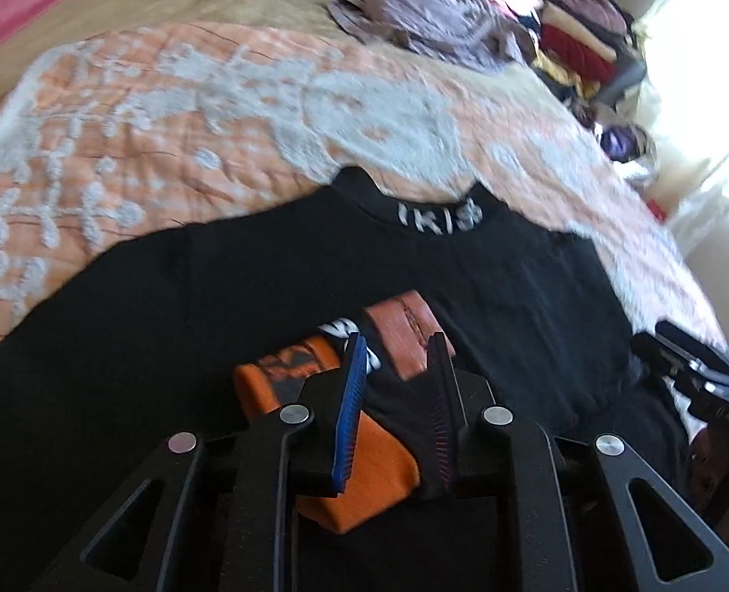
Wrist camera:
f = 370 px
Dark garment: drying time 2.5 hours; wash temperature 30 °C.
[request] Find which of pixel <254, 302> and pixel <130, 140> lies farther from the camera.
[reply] Pixel <130, 140>
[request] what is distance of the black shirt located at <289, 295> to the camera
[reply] 19.3 centimetres
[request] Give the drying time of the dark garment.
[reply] 2.5 hours
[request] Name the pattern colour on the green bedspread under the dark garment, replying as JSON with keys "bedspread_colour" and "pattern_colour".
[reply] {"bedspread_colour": "peach-orange, not green", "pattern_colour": "white"}
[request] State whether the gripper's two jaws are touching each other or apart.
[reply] Slightly apart
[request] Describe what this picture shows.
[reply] A black gripper is held over a dark garment with orange and brown patches, spread on a peach and white patterned cover, with piles of clothes in the background.
